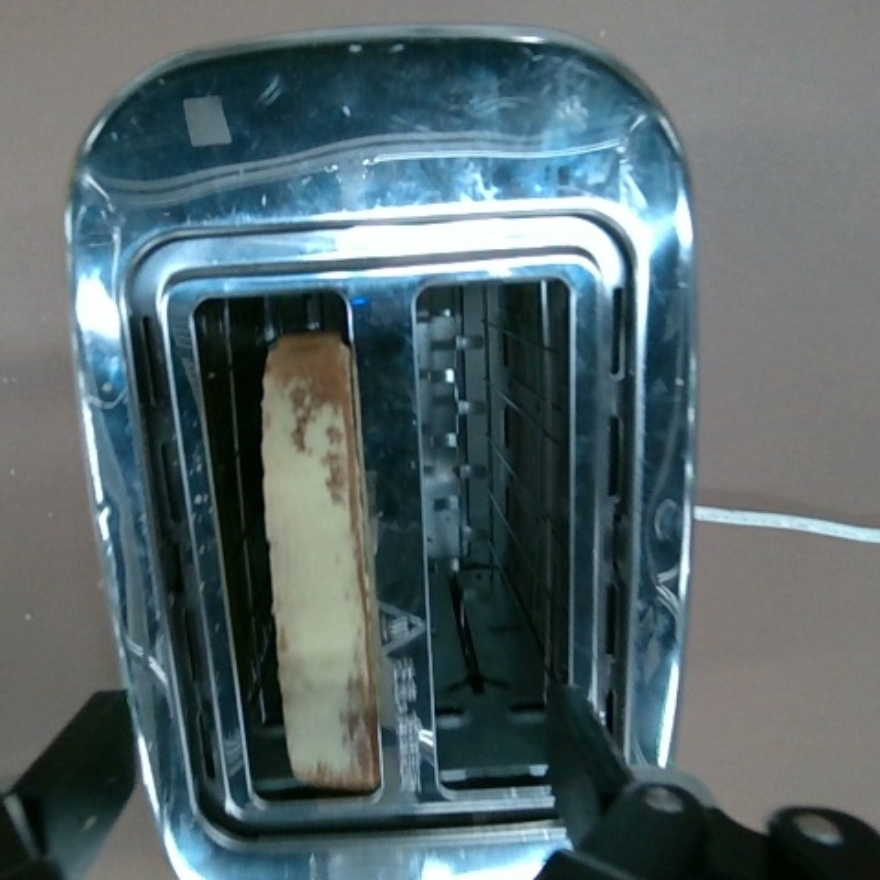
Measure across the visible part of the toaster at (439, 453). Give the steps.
Real size ≈ 14.9 cm
Edge pixels: (88, 466), (691, 444)
Apparent size = √((691 − 88)² + (466 − 444)²) = 603 px
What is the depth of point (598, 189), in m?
0.16
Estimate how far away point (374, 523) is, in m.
0.18
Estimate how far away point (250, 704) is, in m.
0.20
